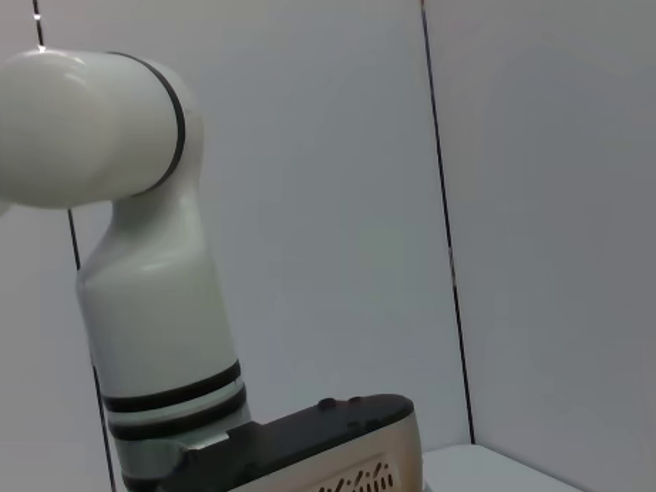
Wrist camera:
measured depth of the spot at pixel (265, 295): 91.9 centimeters
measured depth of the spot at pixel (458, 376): 99.1 centimeters
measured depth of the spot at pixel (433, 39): 95.7 centimeters
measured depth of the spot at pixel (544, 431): 85.5 centimeters
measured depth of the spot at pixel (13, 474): 84.5 centimeters
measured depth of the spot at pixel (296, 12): 92.2 centimeters
